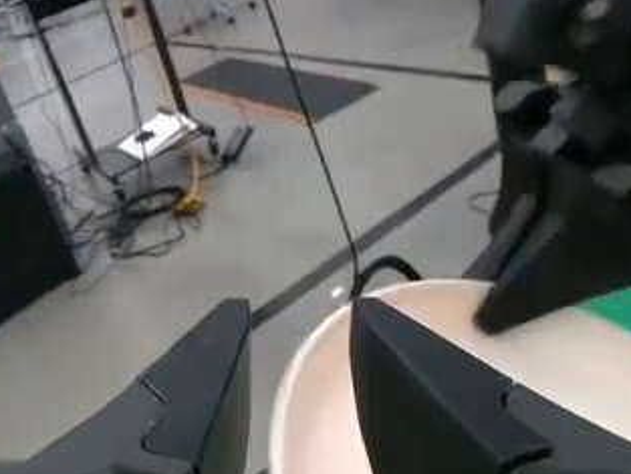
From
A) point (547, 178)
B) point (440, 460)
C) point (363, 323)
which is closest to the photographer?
point (440, 460)

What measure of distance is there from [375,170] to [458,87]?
780 mm

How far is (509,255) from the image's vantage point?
28.9 centimetres

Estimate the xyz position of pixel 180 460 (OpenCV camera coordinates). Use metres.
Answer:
(-0.012, 0.020, 0.057)

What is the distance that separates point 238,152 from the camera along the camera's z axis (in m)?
2.992

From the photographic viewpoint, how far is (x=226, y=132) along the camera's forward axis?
3.239m

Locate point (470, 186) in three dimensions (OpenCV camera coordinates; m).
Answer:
(0.530, -0.176, 2.344)

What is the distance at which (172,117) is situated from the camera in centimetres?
310.0

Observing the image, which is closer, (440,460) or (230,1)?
(440,460)

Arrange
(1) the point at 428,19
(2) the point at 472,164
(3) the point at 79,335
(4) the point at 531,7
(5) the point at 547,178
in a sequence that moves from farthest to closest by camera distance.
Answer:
(1) the point at 428,19 > (2) the point at 472,164 > (3) the point at 79,335 > (5) the point at 547,178 > (4) the point at 531,7

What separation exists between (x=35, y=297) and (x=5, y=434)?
0.626 m

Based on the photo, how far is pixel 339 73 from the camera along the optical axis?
11.766 feet

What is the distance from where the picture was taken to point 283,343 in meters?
1.836

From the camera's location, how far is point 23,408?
5.824 feet

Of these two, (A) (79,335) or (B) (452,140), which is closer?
(A) (79,335)

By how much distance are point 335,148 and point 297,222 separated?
0.583 metres

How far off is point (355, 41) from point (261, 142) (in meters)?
1.299

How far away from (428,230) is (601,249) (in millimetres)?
1925

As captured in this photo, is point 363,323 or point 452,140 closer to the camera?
point 363,323

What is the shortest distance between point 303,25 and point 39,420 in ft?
11.484

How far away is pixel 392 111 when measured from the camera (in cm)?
302.5

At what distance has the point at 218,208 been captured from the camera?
256.9 cm

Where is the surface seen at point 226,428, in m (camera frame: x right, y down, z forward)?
(-0.010, 0.022, 0.074)
